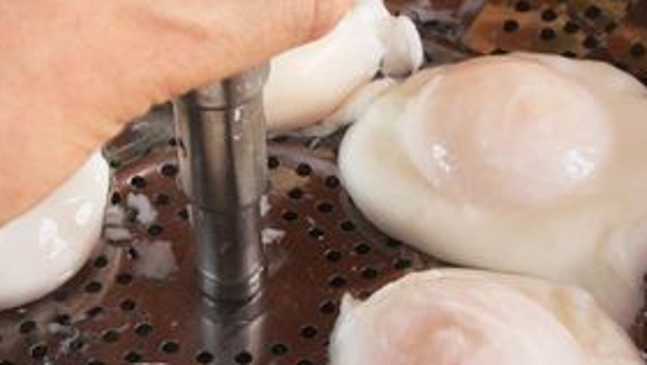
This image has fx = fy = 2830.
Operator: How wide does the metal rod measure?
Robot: Approx. 0.7 inches.
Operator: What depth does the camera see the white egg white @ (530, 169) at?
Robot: Approx. 23.9 inches.
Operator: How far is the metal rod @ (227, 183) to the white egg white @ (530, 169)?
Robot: Approx. 2.7 inches.
